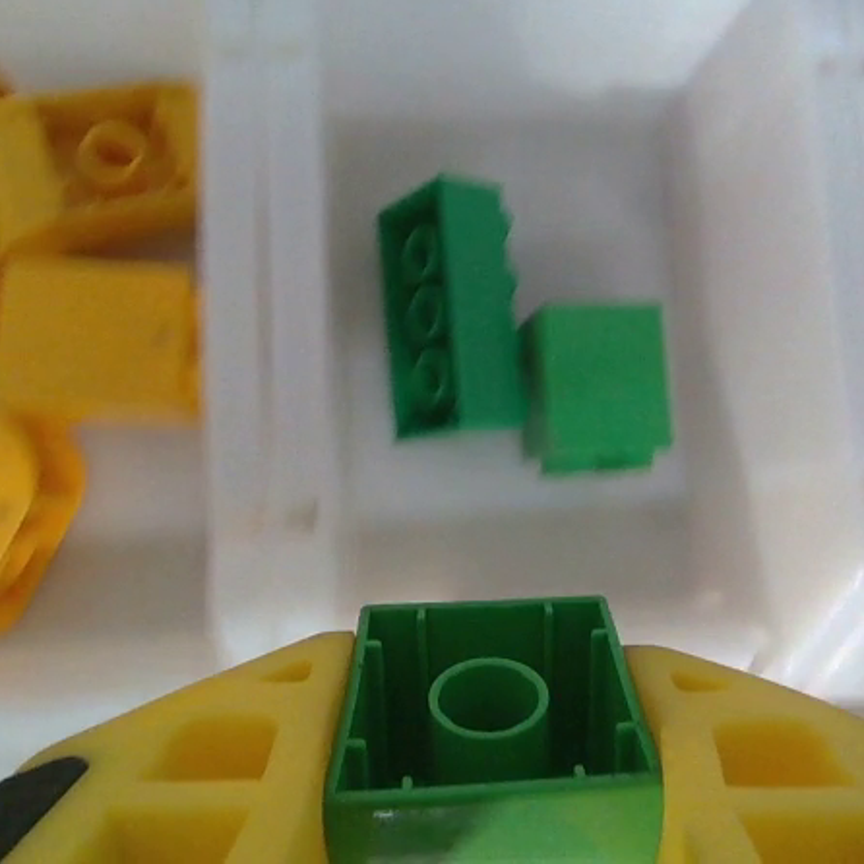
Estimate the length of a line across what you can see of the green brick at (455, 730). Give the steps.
Actual size ~ 2.8 cm
Edges: (339, 730), (648, 730)
Size in the image = 648 - 339 = 309 px
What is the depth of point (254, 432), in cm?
13.5
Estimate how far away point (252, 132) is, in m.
0.141
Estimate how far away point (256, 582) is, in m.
0.132
